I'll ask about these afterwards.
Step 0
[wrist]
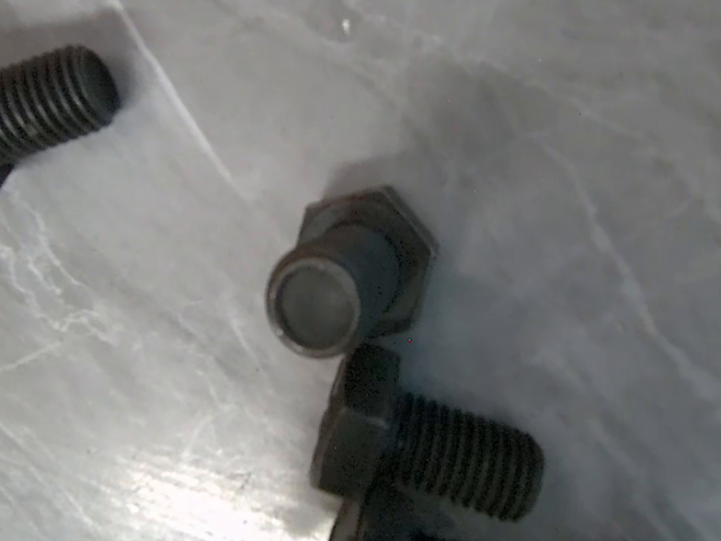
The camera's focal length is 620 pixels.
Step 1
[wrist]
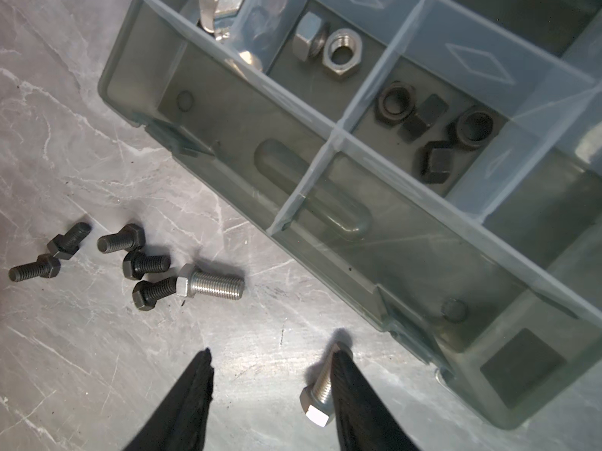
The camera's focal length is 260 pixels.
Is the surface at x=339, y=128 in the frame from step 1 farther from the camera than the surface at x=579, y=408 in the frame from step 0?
yes

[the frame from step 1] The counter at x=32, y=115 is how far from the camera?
222 millimeters

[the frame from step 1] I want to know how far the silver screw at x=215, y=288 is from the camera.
193 millimeters

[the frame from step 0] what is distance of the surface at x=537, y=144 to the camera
97 millimeters

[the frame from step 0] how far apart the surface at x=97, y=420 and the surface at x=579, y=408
90 millimeters

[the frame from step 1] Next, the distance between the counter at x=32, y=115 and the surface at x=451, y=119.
363 millimeters

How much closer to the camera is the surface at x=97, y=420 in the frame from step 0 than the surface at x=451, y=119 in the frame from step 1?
45 millimeters

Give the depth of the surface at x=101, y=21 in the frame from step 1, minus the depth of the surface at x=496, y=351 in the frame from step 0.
95 millimeters

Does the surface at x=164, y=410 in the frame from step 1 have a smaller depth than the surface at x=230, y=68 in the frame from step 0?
yes

